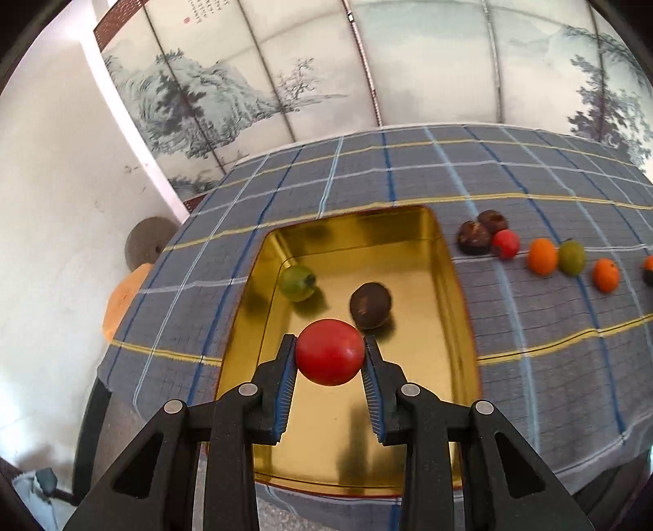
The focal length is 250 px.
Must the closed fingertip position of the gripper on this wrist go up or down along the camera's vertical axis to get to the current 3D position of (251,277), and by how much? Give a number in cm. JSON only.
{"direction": "up", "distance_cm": 3.4}

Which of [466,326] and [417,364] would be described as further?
[417,364]

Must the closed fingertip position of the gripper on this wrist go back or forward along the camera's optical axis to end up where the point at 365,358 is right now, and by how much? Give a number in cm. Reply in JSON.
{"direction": "back", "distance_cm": 2.9}

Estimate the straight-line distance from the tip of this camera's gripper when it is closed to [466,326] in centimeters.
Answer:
9.1

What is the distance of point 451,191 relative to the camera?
0.304 metres

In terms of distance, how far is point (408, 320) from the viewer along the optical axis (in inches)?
8.16

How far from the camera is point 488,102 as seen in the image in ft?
2.022

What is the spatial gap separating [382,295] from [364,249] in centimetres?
8.9

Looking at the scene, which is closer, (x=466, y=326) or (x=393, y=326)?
(x=466, y=326)

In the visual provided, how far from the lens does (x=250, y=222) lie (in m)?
0.390

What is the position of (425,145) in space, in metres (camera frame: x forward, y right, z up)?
(0.421, 0.193, 0.259)

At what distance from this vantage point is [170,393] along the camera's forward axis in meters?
0.217

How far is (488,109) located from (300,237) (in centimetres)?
93.6

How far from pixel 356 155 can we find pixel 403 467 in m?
0.491

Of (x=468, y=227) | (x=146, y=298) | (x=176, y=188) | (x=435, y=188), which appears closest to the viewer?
(x=468, y=227)

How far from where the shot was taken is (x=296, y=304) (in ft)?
0.823

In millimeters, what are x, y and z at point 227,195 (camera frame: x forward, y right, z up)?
(507, -223, 180)

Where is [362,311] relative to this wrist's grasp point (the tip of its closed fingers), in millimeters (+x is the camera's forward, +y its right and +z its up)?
(67, 28, 7)

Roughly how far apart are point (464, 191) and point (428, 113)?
0.679m

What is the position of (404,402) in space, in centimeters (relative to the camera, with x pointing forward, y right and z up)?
(7.0, 2.4, -4.0)

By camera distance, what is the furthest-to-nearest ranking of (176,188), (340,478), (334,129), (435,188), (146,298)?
(176,188)
(334,129)
(146,298)
(435,188)
(340,478)

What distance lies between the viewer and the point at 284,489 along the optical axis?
0.105 m

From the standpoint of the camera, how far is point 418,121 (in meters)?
0.769

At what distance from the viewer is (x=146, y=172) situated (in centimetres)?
128.7

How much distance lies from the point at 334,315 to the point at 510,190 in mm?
306

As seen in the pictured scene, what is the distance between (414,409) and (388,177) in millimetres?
364

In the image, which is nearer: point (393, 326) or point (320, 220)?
point (393, 326)
